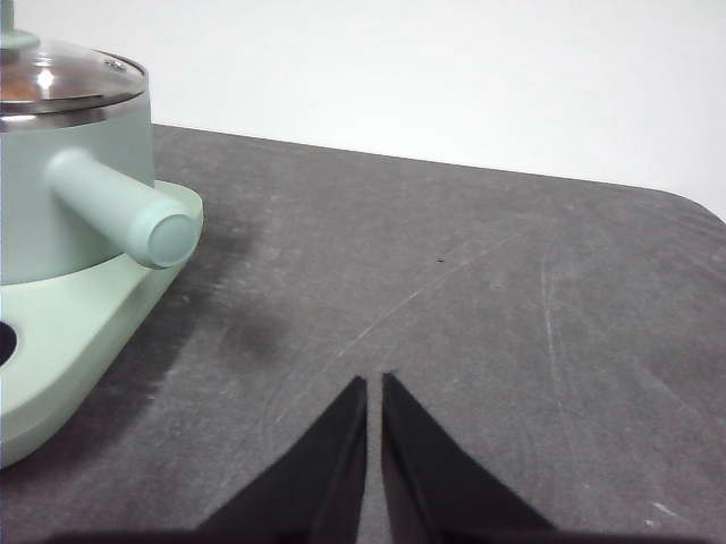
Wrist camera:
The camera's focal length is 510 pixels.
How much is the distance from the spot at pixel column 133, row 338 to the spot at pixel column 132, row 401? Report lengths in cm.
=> 5.6 cm
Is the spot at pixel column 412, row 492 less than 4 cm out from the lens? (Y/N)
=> N
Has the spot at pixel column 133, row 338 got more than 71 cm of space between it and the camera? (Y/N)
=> N
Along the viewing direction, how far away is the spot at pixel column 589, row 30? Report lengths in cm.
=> 62.5 cm
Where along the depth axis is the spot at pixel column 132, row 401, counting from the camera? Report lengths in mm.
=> 277 mm
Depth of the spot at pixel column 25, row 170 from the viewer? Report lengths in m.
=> 0.240 m
